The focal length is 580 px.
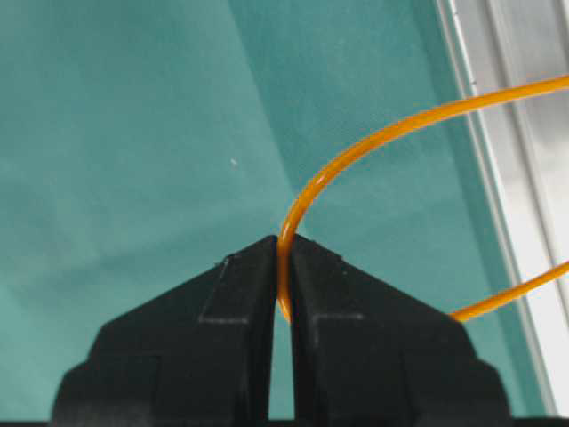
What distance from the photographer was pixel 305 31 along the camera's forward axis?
28.8cm

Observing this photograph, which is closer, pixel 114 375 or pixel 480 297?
pixel 114 375

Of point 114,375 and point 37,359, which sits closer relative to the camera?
point 114,375

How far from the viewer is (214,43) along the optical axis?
0.29 m

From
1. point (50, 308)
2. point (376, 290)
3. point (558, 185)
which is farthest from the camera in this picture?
point (50, 308)

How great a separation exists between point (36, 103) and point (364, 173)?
0.18 metres

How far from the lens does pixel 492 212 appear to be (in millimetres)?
298

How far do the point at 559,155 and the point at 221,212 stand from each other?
0.17 metres

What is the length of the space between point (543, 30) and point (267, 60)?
0.13 meters

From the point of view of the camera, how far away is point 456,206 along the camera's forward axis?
0.990ft

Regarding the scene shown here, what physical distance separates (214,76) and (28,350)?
0.20m

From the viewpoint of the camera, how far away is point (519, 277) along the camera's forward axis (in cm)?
28.3

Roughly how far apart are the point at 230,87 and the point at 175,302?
22.3 cm

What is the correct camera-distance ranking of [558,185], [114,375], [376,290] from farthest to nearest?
[558,185] > [376,290] > [114,375]

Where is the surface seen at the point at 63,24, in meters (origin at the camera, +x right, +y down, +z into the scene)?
(-0.112, -0.102, 0.298)

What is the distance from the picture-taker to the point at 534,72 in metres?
0.26

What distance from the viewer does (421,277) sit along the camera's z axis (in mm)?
312

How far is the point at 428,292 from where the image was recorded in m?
0.31

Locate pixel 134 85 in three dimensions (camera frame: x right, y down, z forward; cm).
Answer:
(-7.7, -7.2, 30.2)

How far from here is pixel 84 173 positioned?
0.32m

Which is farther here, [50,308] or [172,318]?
[50,308]

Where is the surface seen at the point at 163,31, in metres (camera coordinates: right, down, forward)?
(-0.060, -0.097, 0.294)

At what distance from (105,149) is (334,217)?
0.13 m
